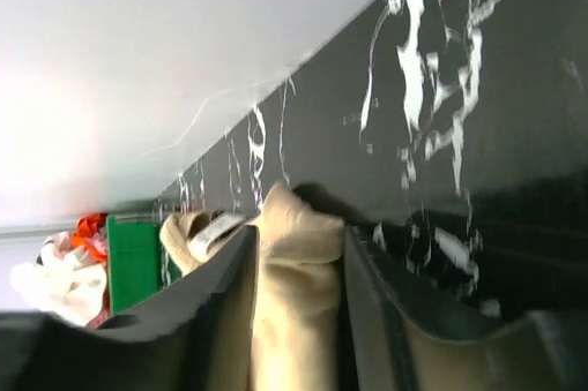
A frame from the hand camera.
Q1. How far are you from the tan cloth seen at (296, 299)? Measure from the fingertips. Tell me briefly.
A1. Right now, the tan cloth seen at (296, 299) is 23 mm from the gripper tips.

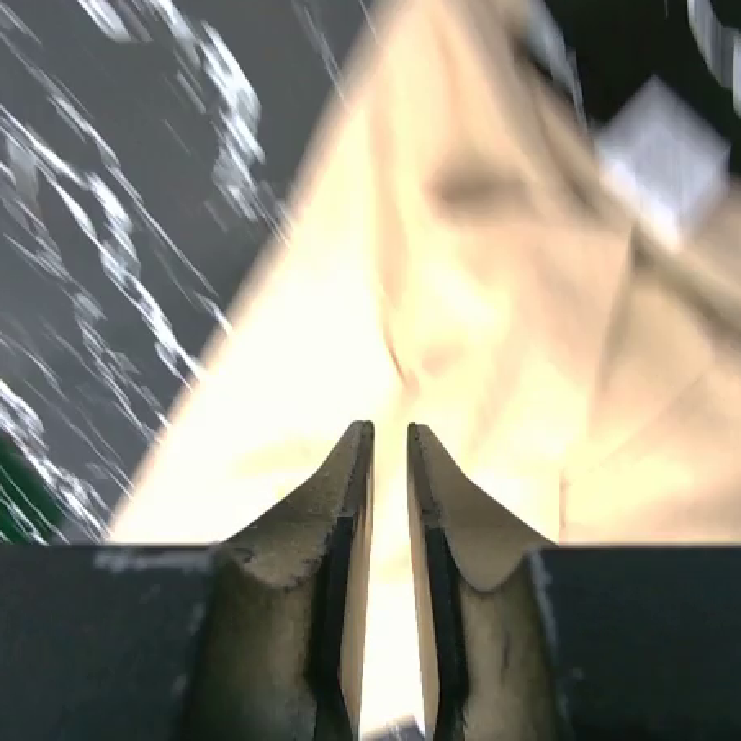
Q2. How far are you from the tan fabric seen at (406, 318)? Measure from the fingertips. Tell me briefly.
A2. Right now, the tan fabric seen at (406, 318) is 107 mm from the gripper tips.

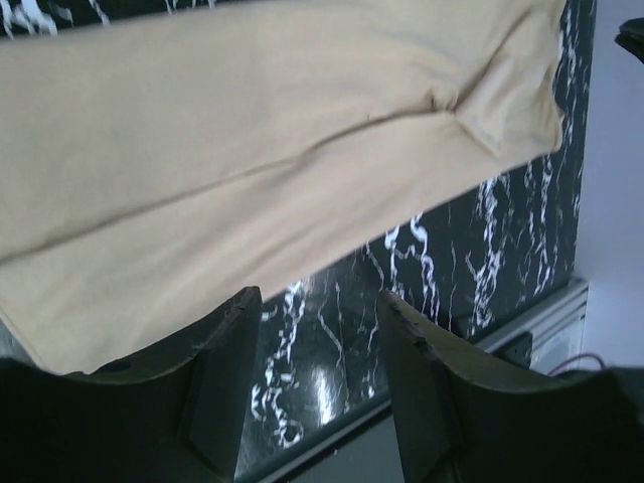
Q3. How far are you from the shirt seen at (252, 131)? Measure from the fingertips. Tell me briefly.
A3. Right now, the shirt seen at (252, 131) is 199 mm from the gripper tips.

